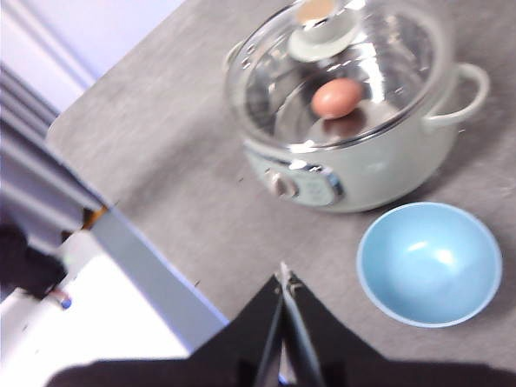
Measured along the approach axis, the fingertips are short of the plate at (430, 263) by 23 centimetres.
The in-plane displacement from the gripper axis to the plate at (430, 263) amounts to 15 centimetres right and 12 centimetres down.
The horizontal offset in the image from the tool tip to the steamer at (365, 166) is 8 centimetres right.
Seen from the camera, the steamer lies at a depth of 37 centimetres.
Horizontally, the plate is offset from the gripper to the right.
